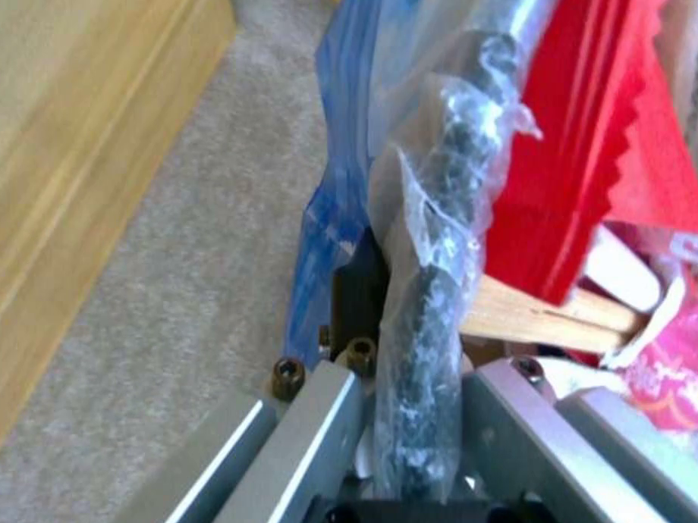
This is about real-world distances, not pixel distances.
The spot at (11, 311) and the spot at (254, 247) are 216mm apart.
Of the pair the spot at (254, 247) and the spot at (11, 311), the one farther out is the spot at (254, 247).
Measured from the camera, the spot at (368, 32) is 138mm away.
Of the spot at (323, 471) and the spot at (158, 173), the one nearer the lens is the spot at (323, 471).
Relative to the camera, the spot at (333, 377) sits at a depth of 92mm.
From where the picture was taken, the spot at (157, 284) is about 402mm away.
